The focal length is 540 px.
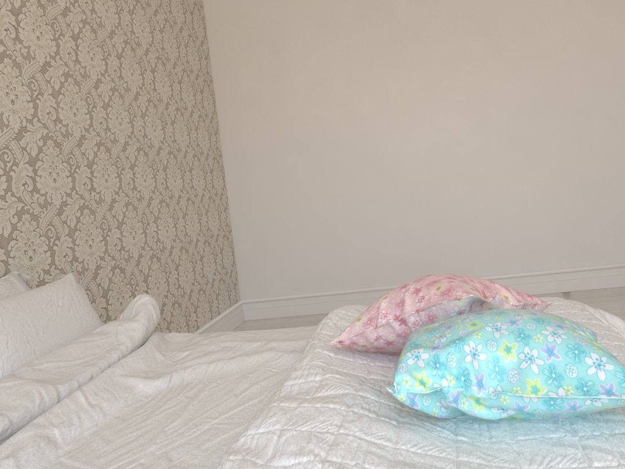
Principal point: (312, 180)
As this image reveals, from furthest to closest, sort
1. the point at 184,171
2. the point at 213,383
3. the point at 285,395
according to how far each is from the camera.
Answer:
the point at 184,171 > the point at 213,383 > the point at 285,395

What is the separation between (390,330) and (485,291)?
0.21 m

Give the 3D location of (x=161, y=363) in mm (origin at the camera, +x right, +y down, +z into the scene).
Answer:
(-397, 481, 1414)

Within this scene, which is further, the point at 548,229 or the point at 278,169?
the point at 278,169

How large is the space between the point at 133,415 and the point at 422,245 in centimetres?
300

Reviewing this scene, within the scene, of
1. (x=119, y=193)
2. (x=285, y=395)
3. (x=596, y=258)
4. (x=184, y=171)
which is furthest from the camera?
(x=596, y=258)

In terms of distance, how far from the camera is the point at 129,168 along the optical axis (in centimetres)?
274

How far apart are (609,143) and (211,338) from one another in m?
3.17

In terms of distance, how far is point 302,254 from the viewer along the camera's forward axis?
13.2ft

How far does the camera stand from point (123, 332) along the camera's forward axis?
1.51m

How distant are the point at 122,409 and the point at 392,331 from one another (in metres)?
0.59

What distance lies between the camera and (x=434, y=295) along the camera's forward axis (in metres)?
1.06

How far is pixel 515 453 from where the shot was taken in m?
0.73

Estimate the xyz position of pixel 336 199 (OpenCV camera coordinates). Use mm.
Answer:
(178, 146, 3981)

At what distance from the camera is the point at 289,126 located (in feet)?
13.3

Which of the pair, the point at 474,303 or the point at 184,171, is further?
the point at 184,171

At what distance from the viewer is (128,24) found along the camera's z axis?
2933 millimetres

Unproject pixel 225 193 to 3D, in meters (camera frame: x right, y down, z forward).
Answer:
(-0.66, 0.10, 4.10)

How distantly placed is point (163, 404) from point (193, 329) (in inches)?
85.4

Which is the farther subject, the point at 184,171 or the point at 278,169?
the point at 278,169

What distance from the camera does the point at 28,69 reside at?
209 centimetres

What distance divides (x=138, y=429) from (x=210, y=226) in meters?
2.72

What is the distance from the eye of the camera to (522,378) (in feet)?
2.55
